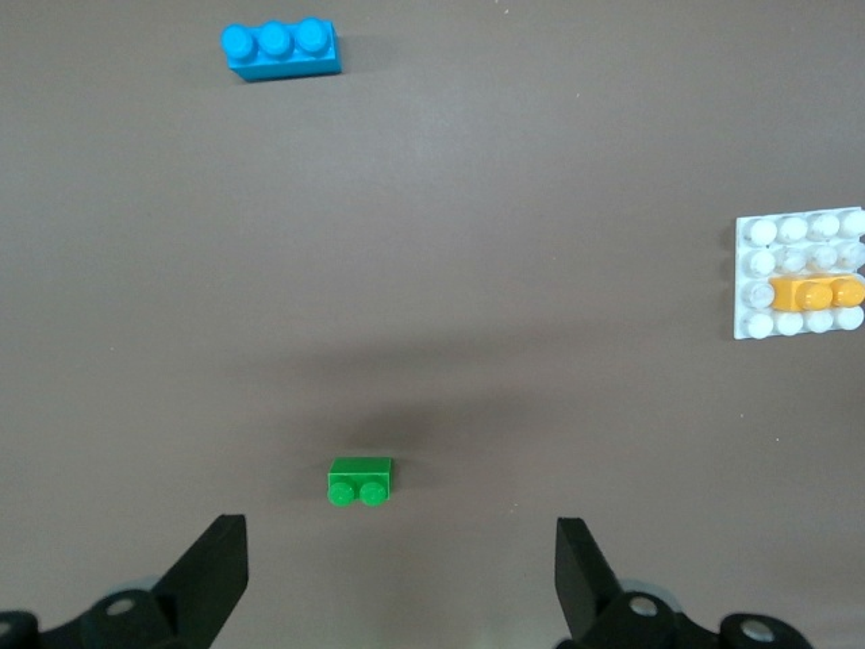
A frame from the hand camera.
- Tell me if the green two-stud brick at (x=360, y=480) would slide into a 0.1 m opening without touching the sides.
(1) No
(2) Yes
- 2
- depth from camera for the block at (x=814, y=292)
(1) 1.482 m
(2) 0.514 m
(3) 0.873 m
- 2
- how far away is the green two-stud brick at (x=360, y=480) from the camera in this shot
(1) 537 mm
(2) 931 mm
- 1
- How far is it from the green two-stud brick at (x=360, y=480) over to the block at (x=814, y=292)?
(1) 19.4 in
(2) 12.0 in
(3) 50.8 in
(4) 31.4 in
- 1
